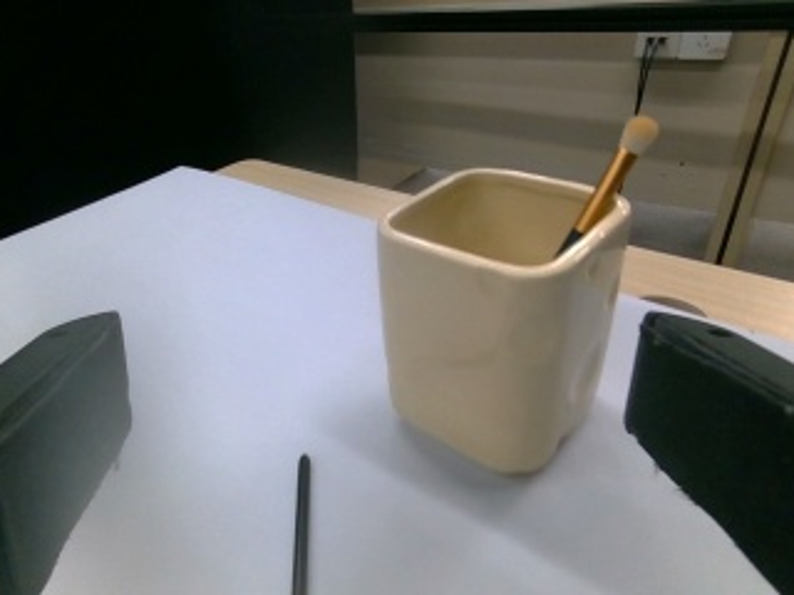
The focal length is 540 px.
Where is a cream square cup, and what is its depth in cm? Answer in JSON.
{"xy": [495, 311], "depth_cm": 18.9}
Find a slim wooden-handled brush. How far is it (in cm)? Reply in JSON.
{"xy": [641, 127], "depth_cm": 20.2}
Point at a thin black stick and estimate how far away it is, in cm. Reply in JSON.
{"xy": [301, 464], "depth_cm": 25.6}
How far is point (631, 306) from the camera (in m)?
0.328
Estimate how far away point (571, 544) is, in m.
0.210
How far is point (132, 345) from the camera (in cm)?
36.0
